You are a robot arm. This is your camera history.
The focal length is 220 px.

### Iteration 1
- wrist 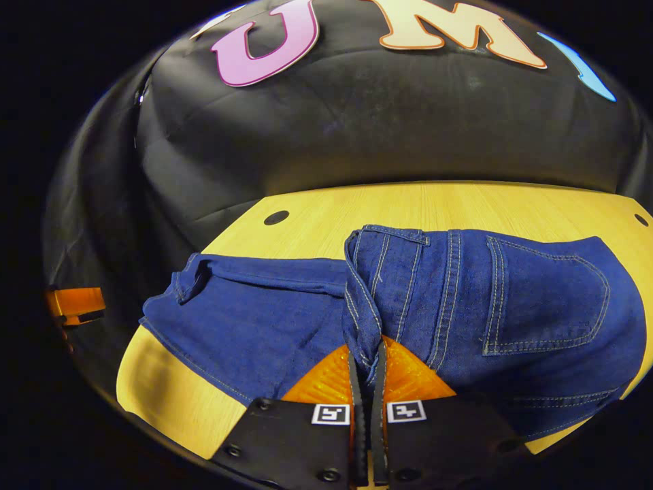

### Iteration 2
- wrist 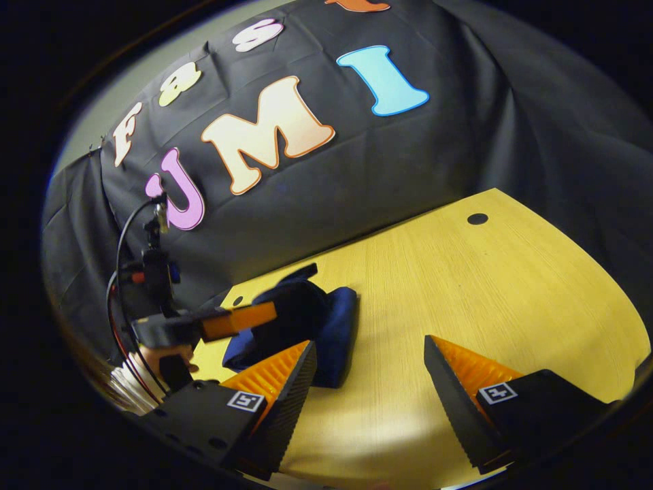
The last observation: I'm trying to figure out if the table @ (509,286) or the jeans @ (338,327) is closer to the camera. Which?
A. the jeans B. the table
B

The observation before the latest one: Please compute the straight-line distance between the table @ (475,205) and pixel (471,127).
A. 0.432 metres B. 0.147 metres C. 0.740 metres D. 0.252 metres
B

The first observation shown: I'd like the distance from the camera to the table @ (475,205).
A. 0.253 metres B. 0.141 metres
A

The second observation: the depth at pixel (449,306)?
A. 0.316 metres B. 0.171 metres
A

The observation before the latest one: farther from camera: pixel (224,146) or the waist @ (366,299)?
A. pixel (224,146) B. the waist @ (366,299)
A

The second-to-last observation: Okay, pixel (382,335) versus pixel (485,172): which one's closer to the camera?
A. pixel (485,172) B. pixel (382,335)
B

